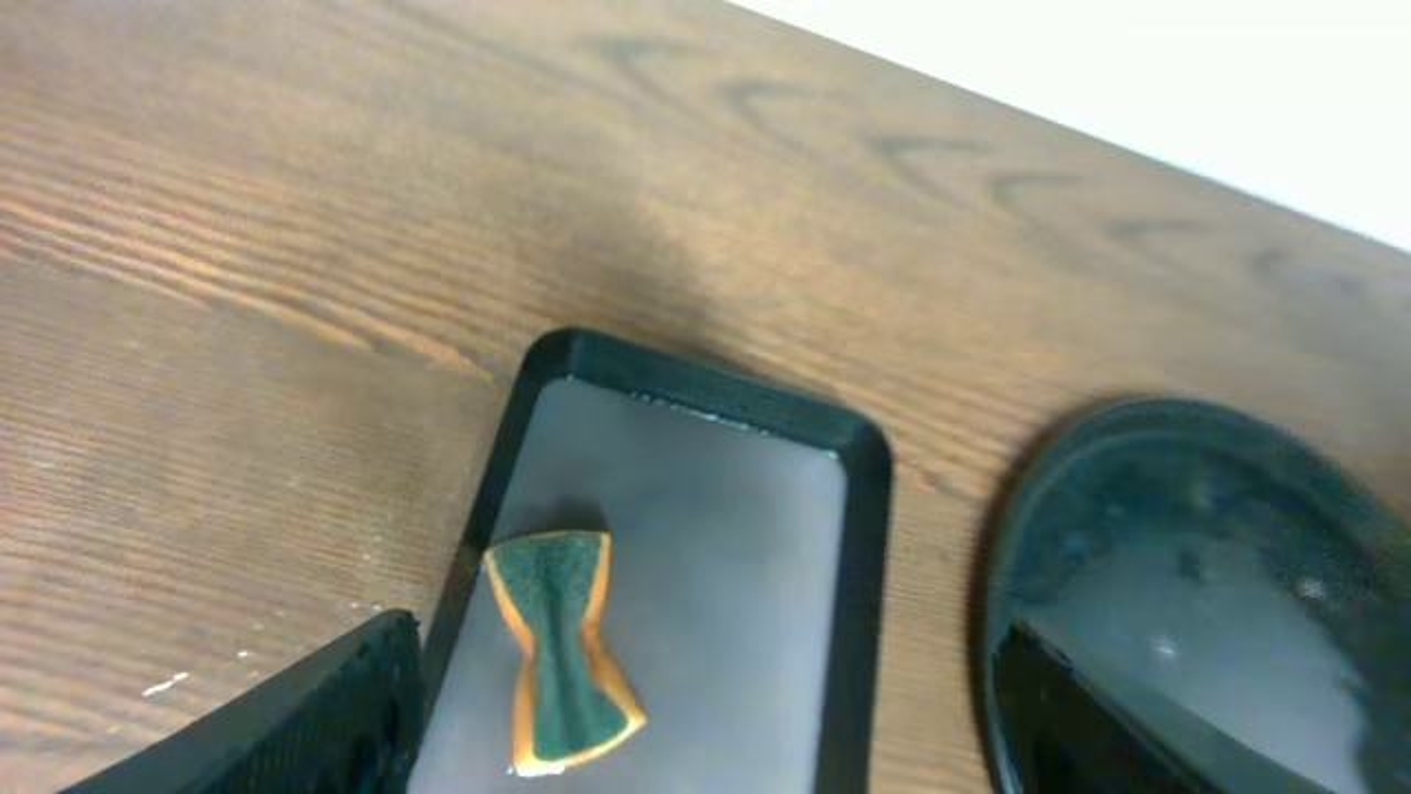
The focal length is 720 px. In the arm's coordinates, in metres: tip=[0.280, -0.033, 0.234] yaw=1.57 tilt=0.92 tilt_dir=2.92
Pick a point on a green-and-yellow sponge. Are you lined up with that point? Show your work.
Green-and-yellow sponge: at (576, 704)
Where the gripper would land if lowered straight down: (556, 701)
Error right in the picture ≈ 0.008 m
Error up in the picture ≈ -0.001 m
Picture right, in the arm's axes = (cos(yaw), sin(yaw)) = (cos(1.57), sin(1.57)) = (0.001, 1.000)
Picture up, in the arm's axes = (-sin(yaw), cos(yaw)) = (-1.000, 0.001)
Move = error right × picture right + error up × picture up = 0.008 × (0.001, 1.000) + (-0.001) × (-1.000, 0.001) = (0.001, 0.008) m
New position = tip + move = (0.280, -0.033) + (0.001, 0.008) = (0.281, -0.025) m
Distance to move = √(0.001² + 0.008²) = 0.008 m
Lined up (within 0.02 m)? 0.008 < 0.02, so yes
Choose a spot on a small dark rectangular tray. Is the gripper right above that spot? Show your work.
Small dark rectangular tray: at (658, 451)
Where the gripper would land if lowered straight down: (556, 701)
Error right in the picture ≈ 0.042 m
Error up in the picture ≈ 0.119 m
Picture right, in the arm's axes = (cos(yaw), sin(yaw)) = (cos(1.57), sin(1.57)) = (0.001, 1.000)
Picture up, in the arm's axes = (-sin(yaw), cos(yaw)) = (-1.000, 0.001)
Move = error right × picture right + error up × picture up = 0.042 × (0.001, 1.000) + 0.119 × (-1.000, 0.001) = (-0.119, 0.042) m
New position = tip + move = (0.280, -0.033) + (-0.119, 0.042) = (0.161, 0.009) m
Distance to move = √((-0.119)² + 0.042²) = 0.126 m
Lined up (within 0.02 m)? 0.126 ≥ 0.02, so no
